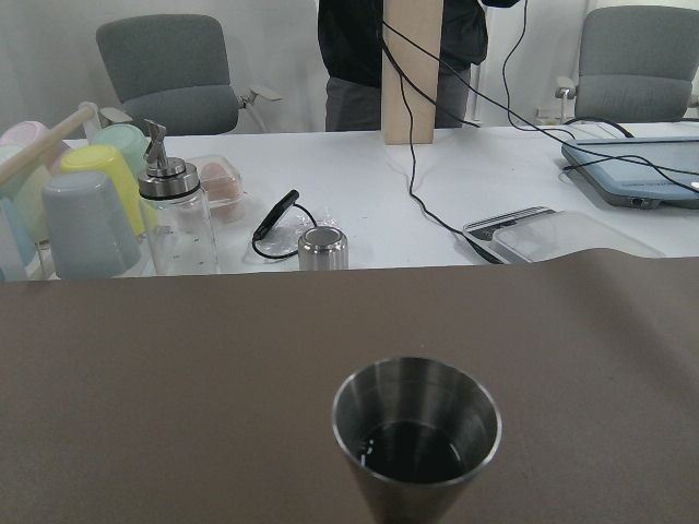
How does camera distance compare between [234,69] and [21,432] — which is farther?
[234,69]

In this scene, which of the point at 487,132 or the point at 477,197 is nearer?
the point at 477,197

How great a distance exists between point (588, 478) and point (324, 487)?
13.3 cm

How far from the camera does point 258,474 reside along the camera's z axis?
10.26 inches

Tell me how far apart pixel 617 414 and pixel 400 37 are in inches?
30.30

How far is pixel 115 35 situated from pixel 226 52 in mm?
392

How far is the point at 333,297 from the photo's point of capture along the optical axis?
0.391 m

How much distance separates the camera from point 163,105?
1.811m

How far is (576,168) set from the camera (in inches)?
33.94

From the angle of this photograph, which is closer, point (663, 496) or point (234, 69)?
point (663, 496)

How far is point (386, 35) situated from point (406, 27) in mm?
38

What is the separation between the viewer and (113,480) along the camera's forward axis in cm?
25.8

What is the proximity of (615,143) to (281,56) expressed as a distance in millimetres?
1570

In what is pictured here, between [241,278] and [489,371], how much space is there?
0.206m

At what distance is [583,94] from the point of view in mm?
2033

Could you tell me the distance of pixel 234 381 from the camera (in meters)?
0.316

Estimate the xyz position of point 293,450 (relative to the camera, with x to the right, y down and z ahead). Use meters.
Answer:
(-0.030, 0.099, 0.272)

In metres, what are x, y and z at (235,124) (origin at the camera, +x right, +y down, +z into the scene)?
(-0.444, -0.542, 1.967)

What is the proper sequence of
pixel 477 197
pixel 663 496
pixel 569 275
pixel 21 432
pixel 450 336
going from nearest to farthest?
pixel 663 496, pixel 21 432, pixel 450 336, pixel 569 275, pixel 477 197

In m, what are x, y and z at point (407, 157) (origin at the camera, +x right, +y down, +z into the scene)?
(0.106, -0.196, 0.927)

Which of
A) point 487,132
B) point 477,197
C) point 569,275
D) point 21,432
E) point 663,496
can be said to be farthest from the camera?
point 487,132

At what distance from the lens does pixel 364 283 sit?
1.332 ft

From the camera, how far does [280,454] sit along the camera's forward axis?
271mm
